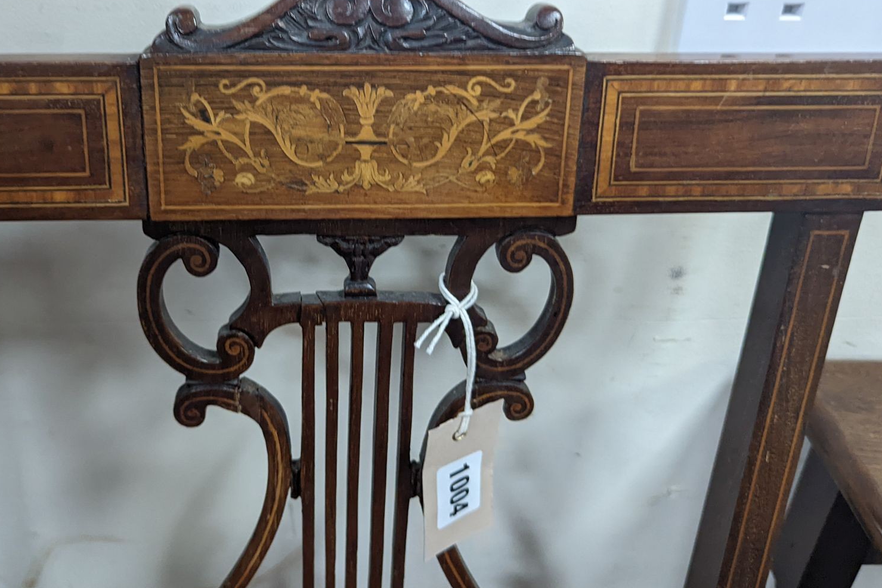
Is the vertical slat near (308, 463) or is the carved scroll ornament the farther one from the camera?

The vertical slat.

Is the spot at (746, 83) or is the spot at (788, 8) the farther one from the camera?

The spot at (788, 8).

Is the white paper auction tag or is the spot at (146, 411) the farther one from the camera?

The spot at (146, 411).

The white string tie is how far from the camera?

About 14.0 inches.

